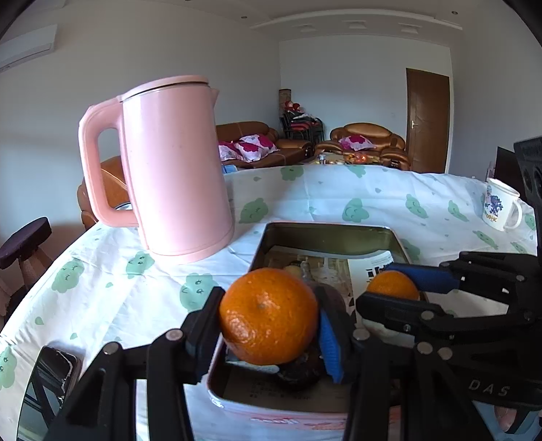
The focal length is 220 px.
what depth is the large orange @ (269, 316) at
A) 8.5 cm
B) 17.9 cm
A
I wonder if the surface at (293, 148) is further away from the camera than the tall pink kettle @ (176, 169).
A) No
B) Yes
B
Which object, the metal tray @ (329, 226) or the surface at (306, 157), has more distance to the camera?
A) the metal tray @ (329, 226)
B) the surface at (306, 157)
B
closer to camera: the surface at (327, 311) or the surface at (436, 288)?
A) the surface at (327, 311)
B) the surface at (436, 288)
A
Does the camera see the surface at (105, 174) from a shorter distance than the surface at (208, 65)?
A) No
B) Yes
B
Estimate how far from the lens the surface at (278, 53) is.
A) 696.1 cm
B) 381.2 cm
B
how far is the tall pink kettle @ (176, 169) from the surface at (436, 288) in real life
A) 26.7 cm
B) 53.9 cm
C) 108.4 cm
A
